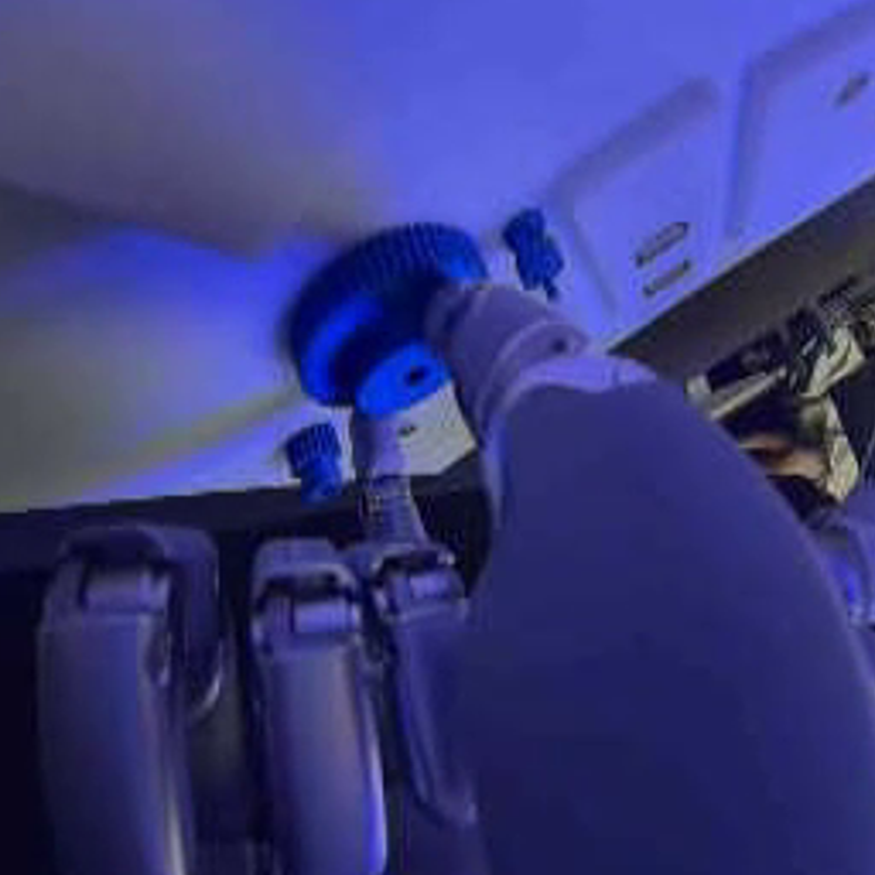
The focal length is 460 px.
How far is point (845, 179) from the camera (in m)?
0.183
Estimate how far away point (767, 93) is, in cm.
10.4
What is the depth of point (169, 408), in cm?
11.1
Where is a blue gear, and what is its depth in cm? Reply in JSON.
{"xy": [357, 326], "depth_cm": 11.1}
